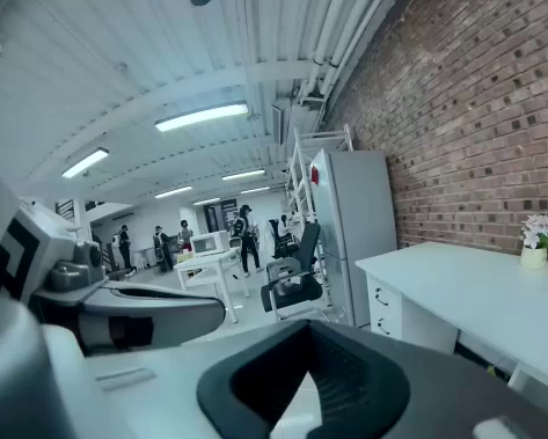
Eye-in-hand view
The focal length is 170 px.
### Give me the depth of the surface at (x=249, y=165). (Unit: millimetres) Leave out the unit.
4483

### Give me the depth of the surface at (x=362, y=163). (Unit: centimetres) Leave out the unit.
121.9

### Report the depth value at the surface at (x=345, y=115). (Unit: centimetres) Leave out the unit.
188.6

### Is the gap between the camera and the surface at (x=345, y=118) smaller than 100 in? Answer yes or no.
yes

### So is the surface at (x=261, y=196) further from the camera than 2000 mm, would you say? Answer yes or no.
yes

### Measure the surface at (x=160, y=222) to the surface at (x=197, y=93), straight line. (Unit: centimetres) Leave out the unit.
389.5

